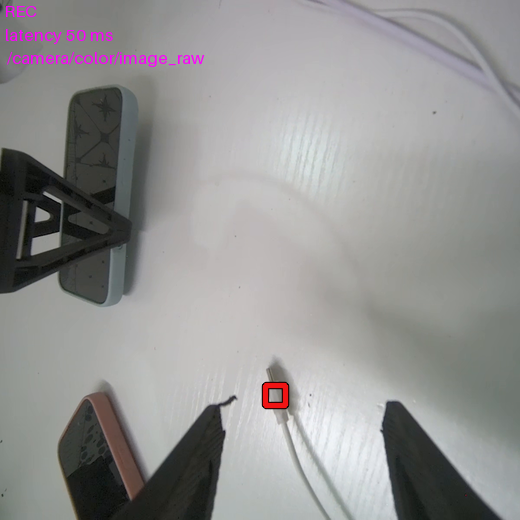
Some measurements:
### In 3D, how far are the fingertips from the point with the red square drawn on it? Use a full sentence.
Measured at the fingertips, my distance to the point with the red square drawn on it is 61 mm.

